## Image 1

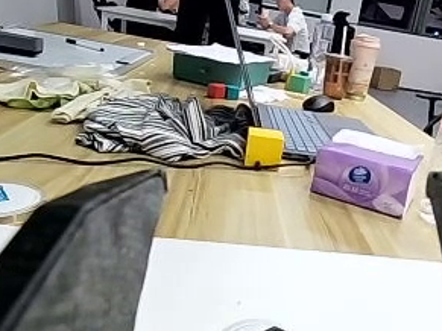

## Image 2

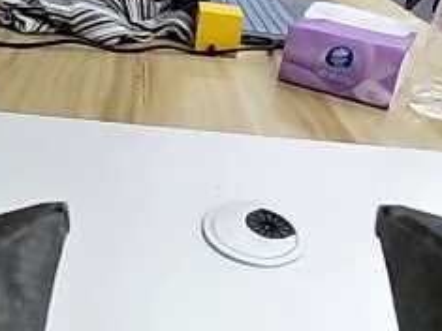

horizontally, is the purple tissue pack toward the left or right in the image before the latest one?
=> right
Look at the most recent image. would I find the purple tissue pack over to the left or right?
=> right
